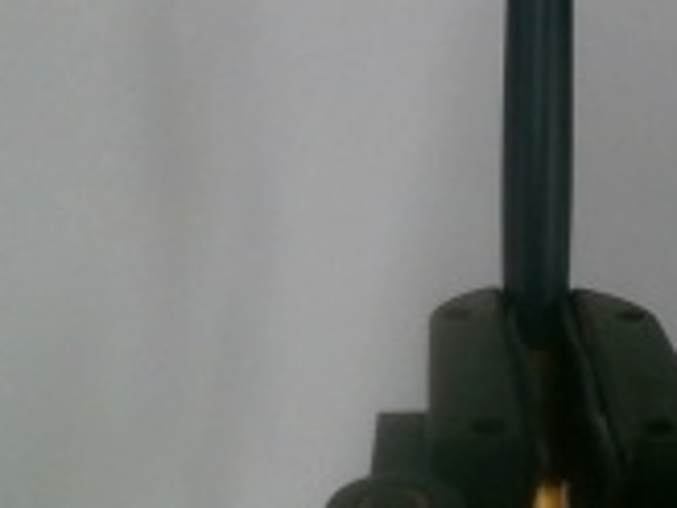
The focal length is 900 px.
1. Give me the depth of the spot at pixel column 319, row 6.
About 18.0 cm.
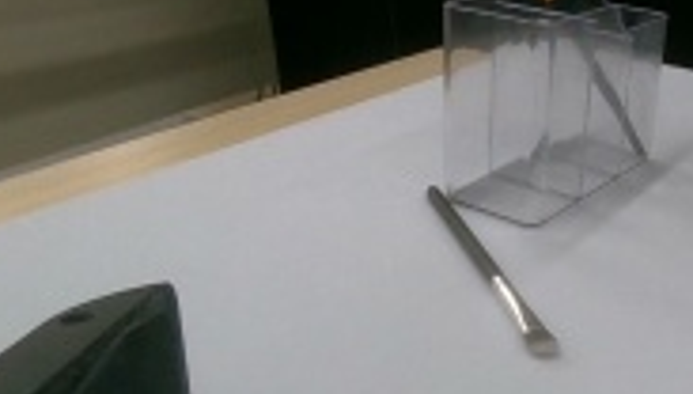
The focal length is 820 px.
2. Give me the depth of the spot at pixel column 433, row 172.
About 46.6 cm.
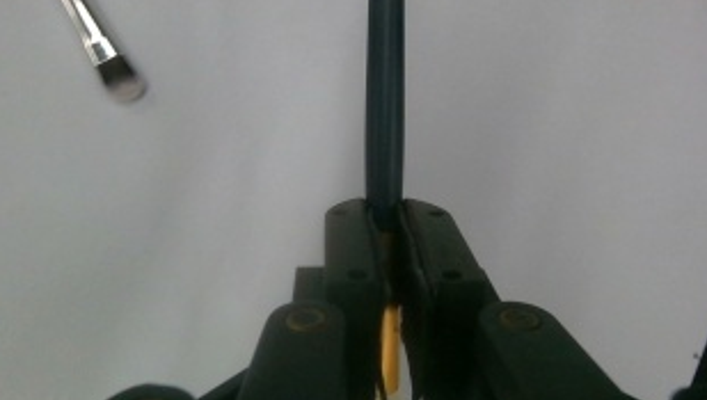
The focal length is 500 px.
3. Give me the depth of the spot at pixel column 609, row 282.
About 19.3 cm.
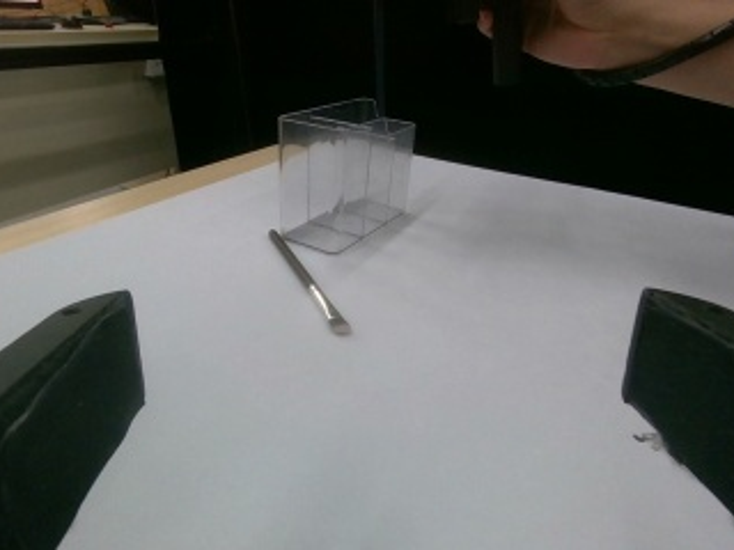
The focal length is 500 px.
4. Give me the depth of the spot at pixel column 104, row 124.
About 154.7 cm.
